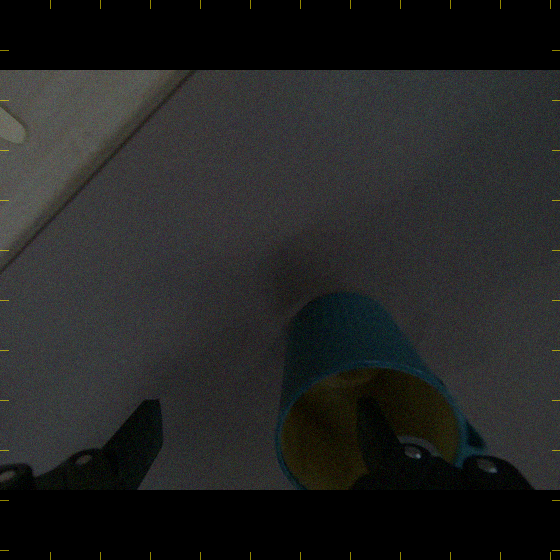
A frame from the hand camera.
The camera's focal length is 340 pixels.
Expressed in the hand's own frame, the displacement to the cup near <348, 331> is four centimetres right, four centimetres up and zero centimetres forward.
